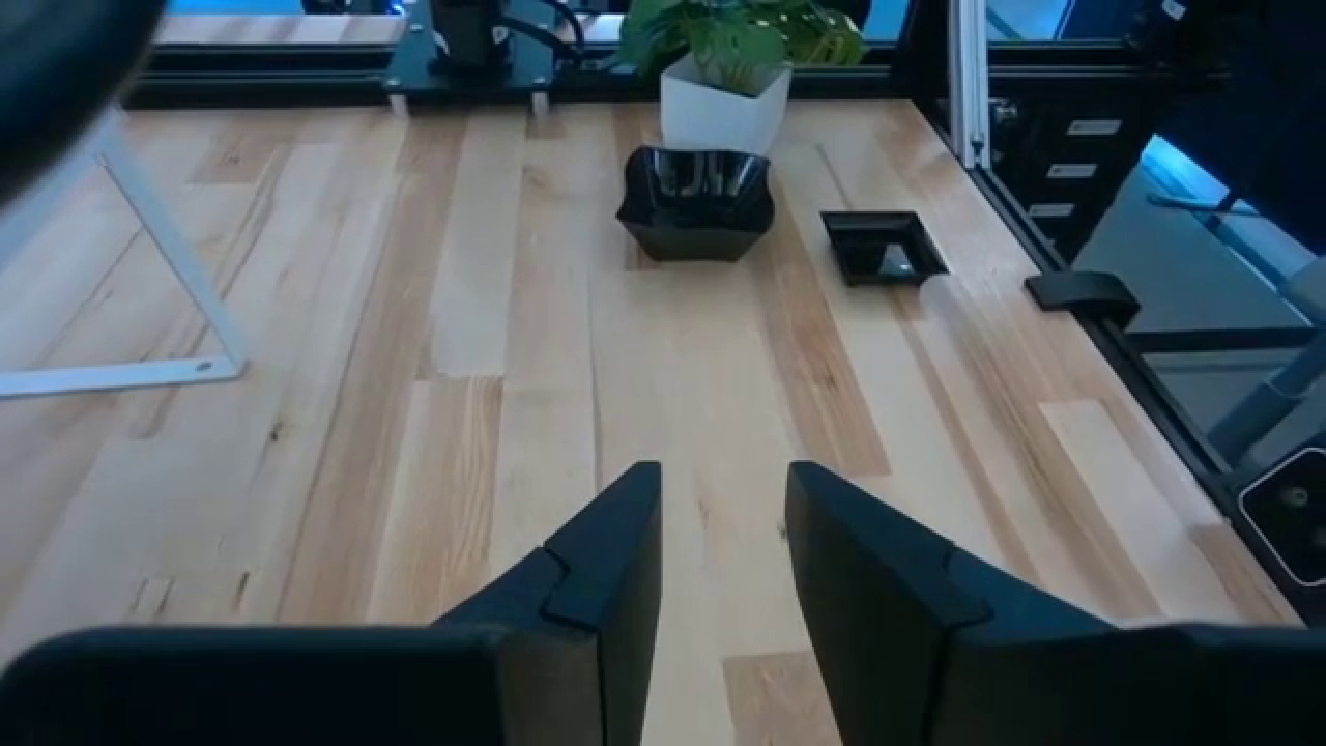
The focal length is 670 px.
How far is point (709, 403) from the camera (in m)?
0.328
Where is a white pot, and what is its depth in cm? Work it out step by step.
Pixel: (715, 121)
Opposite edges: (661, 100), (783, 111)
Size in the image = √((783 − 661)² + (111 − 100)²) = 122 px
True size ≈ 8.2 cm
Depth = focal length × true size / size in the image = 670 × 8.2 / 122 = 45.0 cm
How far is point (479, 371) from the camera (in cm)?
33.7
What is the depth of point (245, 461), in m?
0.296
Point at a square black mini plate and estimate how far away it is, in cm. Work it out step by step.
Pixel: (885, 255)
Opposite edges: (833, 248), (935, 248)
Size in the image = 935 − 833 = 102 px
True size ≈ 5.9 cm
Depth = focal length × true size / size in the image = 670 × 5.9 / 102 = 38.8 cm
